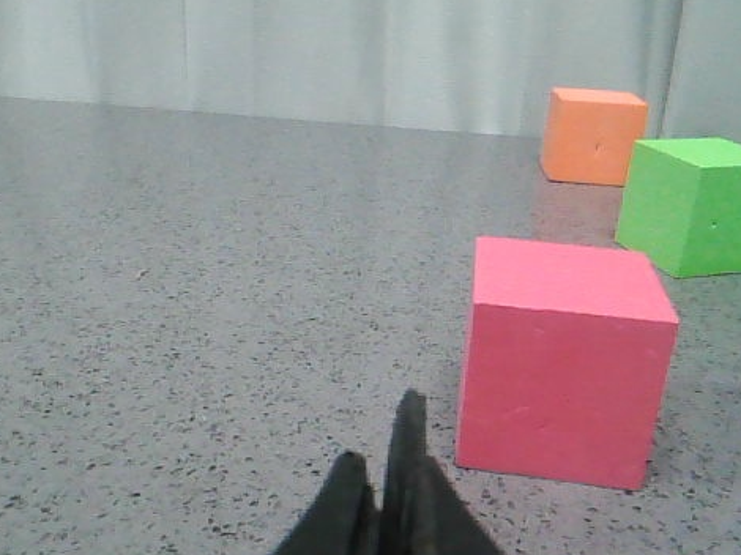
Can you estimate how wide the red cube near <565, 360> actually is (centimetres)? Best guess: 6.0 cm.
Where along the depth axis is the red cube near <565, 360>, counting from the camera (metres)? Somewhere near 0.234 m.
